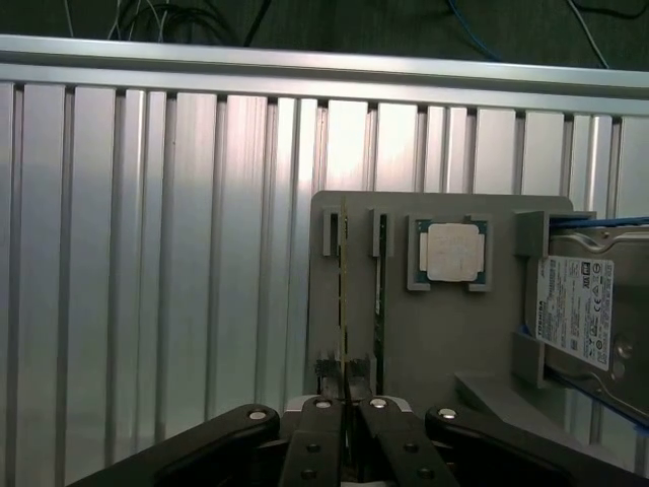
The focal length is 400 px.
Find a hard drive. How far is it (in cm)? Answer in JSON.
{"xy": [582, 303], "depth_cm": 24.1}
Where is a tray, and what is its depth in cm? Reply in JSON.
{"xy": [446, 345], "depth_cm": 31.2}
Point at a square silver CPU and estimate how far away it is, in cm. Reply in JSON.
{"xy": [452, 252], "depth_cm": 29.8}
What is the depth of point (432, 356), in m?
0.31
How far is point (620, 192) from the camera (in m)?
0.32
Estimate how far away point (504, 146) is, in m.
0.32
